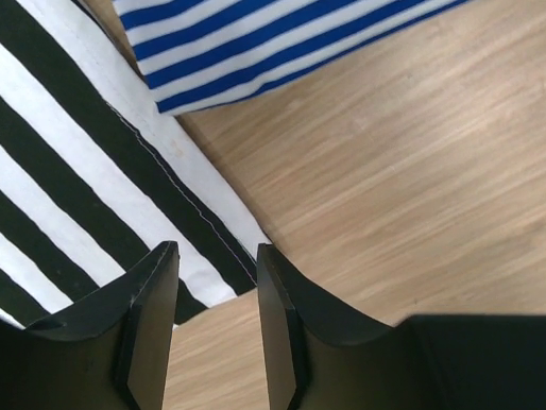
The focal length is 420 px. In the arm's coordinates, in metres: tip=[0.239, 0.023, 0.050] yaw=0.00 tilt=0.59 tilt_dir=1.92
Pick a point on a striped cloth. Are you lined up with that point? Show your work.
Striped cloth: pixel (226, 23)
Going straight down, the gripper lands at: (235, 217)
Error right in the picture ≈ 0.002 m
Error up in the picture ≈ 0.077 m
Picture right, in the arm's axes = (cos(yaw), sin(yaw)) = (cos(0.00), sin(0.00)) = (1.000, 0.000)
Picture up, in the arm's axes = (-sin(yaw), cos(yaw)) = (0.000, 1.000)
Move = error right × picture right + error up × picture up = 0.002 × (1.000, 0.000) + 0.077 × (0.000, 1.000) = (0.002, 0.077) m
Goal = tip + move = (0.239, 0.023) + (0.002, 0.077) = (0.241, 0.100) m
Length of the move = √(0.002² + 0.077²) = 0.077 m
Lined up (within 0.02 m)? 0.077 ≥ 0.02, so no
